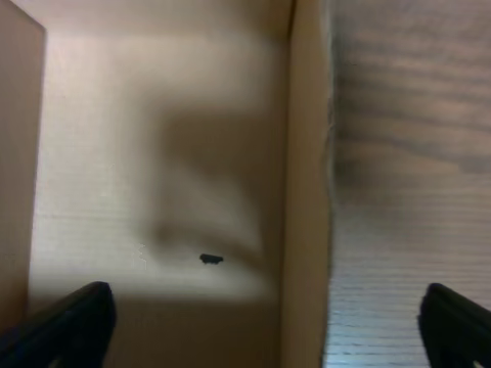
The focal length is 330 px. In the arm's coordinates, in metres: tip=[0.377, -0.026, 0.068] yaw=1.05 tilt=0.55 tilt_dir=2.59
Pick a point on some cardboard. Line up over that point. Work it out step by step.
Cardboard: at (176, 153)
Where the gripper would land: (259, 262)
Error right in the picture ≈ -0.045 m
Error up in the picture ≈ 0.057 m
Picture right, in the arm's axes = (cos(yaw), sin(yaw)) = (cos(1.05), sin(1.05)) = (0.498, 0.867)
Picture up, in the arm's axes = (-sin(yaw), cos(yaw)) = (-0.867, 0.498)
Move = error right × picture right + error up × picture up = -0.045 × (0.498, 0.867) + 0.057 × (-0.867, 0.498) = (-0.072, -0.011) m
Goal = tip + move = (0.377, -0.026) + (-0.072, -0.011) = (0.305, -0.037) m
Distance to move = √((-0.072)² + (-0.011)²) = 0.073 m
Lined up to begin with (within 0.02 m)? 0.073 ≥ 0.02, so no
